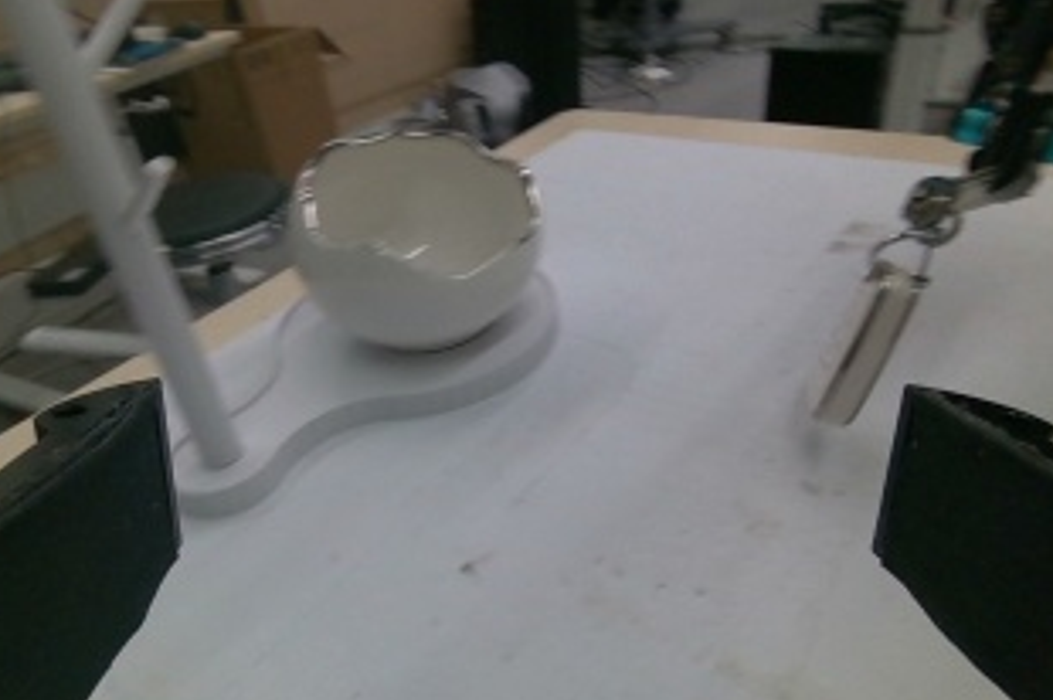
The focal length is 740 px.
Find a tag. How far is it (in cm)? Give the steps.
Location: (864, 341)
Opposite edges: (822, 418), (902, 269)
Size in pixels = √((902 - 822)² + (418 - 269)²) = 169 px
Real size ≈ 6.9 cm
Distance = focal length × real size / size in pixels = 740 × 6.9 / 169 = 30.2 cm
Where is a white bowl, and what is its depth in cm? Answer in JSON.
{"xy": [412, 215], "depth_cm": 43.7}
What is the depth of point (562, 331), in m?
0.430
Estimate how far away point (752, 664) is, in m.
0.245
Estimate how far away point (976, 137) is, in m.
0.296
